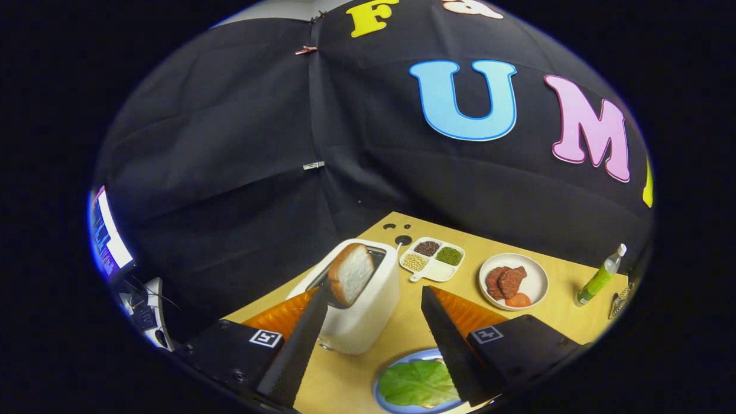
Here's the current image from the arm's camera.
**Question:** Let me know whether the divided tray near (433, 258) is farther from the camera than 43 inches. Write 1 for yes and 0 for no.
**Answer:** 0

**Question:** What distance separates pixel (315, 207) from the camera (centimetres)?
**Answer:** It's 92.3 centimetres away.

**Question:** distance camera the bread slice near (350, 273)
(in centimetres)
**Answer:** Depth: 24.5 centimetres.

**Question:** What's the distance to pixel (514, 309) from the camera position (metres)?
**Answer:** Depth: 0.269 metres.

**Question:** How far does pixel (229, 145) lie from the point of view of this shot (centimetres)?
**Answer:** Approximately 56.7 centimetres.

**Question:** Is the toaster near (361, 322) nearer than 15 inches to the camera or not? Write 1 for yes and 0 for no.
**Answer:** 1

